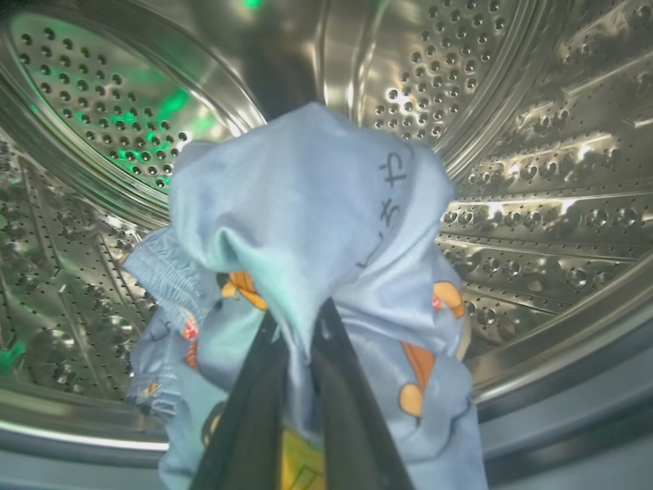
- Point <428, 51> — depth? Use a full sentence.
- From where the picture was taken, point <428, 51> is about 297 millimetres away.
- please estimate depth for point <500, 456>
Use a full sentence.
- The distance between the camera and point <500, 456> comes out to 124 millimetres.
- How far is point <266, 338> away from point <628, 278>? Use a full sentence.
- The Euclidean distance from point <266, 338> to point <628, 278> measures 135 millimetres.
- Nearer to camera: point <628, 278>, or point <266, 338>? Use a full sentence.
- Of point <628, 278> and point <266, 338>, the lower depth value goes to point <266, 338>.
